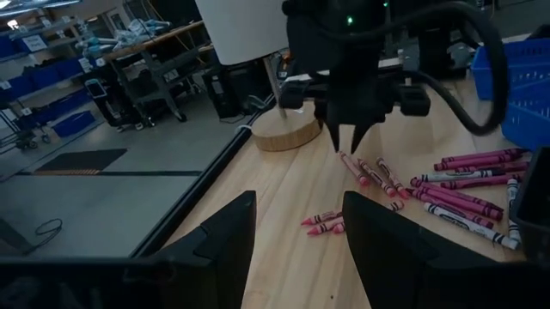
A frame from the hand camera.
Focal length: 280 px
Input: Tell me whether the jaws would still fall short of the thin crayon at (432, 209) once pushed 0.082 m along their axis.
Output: yes
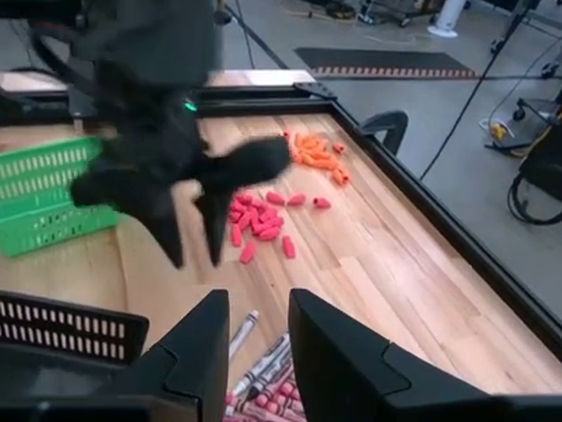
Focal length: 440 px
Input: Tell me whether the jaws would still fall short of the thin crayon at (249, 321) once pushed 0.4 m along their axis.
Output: no
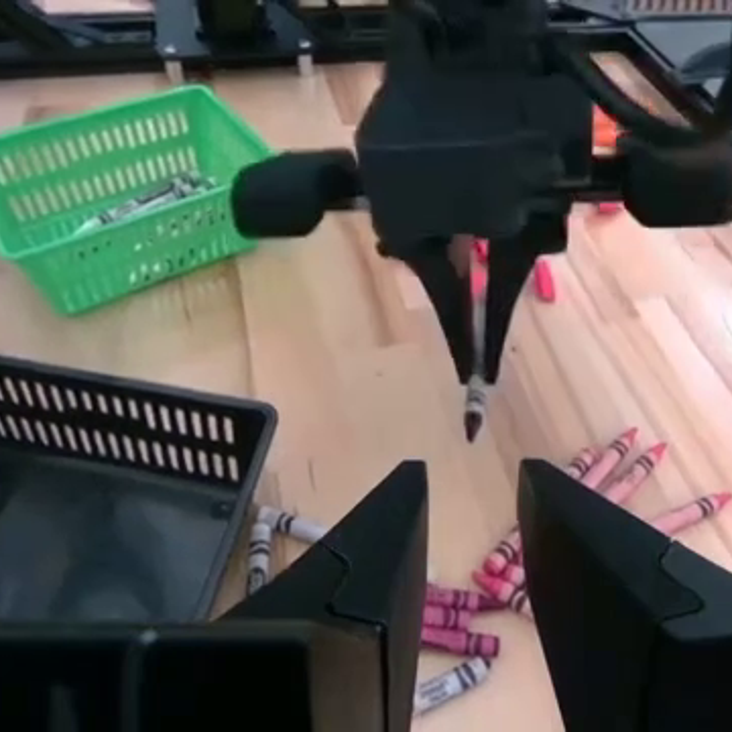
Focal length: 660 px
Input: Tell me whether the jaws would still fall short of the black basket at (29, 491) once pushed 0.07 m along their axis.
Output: yes
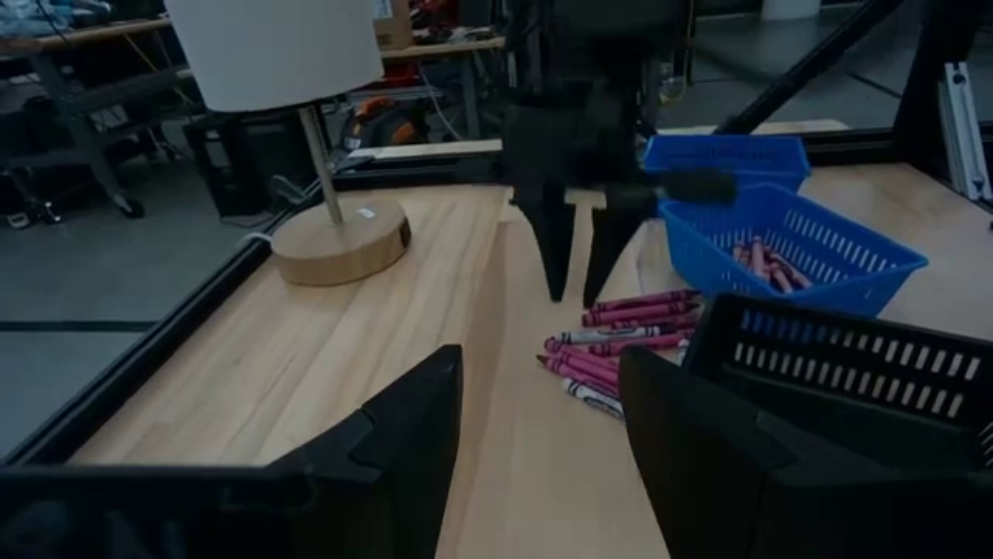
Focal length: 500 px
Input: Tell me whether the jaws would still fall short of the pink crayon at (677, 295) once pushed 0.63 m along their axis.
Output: no
